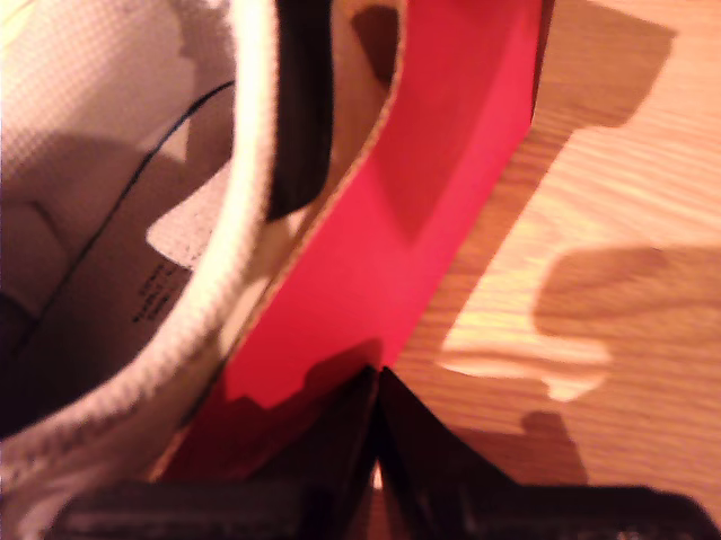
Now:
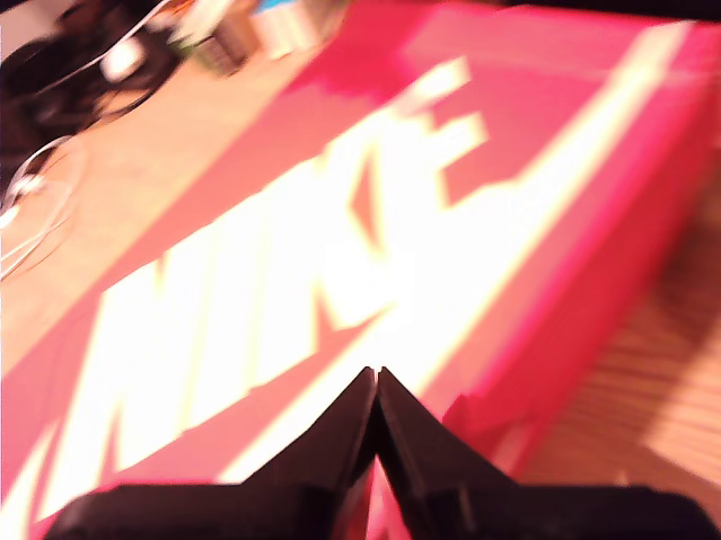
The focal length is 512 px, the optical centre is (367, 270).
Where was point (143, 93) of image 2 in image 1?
out of view
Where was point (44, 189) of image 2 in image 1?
out of view
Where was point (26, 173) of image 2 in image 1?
out of view
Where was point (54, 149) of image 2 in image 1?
out of view
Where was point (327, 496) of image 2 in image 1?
on the gripper
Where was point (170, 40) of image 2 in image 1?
out of view
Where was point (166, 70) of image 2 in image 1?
out of view
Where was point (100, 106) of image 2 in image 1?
out of view
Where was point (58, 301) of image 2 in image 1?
out of view
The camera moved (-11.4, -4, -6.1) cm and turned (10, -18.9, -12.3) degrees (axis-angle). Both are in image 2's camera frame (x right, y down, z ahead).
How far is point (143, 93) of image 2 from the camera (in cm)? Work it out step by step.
In image 1: out of view, so can't triangulate
Depth ~ 66.3 cm
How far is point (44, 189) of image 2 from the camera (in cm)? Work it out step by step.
In image 1: out of view, so can't triangulate
Depth ~ 63.9 cm
